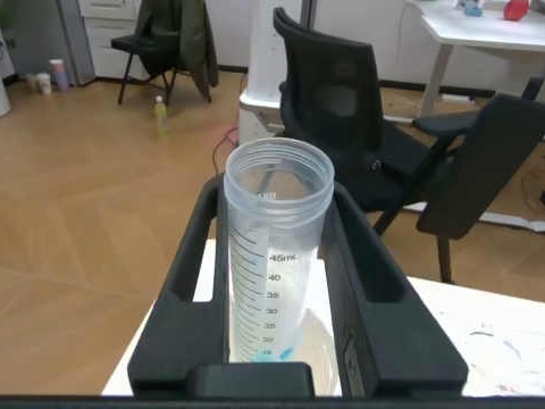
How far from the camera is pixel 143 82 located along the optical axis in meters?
2.64

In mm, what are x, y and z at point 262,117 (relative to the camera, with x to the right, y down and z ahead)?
(-49, -420, 1777)

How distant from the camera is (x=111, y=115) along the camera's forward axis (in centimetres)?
221.6

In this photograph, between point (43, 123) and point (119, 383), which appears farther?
point (43, 123)

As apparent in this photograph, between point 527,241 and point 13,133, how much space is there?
2.57m

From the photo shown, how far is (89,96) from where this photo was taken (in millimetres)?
2429

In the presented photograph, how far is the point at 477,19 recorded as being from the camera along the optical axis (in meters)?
1.44

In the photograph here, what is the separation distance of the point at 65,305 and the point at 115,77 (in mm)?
2115

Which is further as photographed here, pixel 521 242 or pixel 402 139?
pixel 521 242

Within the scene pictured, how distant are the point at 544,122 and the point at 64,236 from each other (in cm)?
148.6

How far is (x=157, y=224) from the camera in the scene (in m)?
1.43

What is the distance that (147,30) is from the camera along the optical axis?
2269 millimetres

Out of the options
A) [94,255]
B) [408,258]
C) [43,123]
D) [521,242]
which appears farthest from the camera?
[43,123]

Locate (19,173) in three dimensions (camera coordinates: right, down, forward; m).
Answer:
(-1.209, -0.149, 1.653)

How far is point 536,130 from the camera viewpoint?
0.79 metres

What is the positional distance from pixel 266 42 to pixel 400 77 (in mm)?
1687

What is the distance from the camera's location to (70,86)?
100.28 inches

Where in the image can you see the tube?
(276, 273)
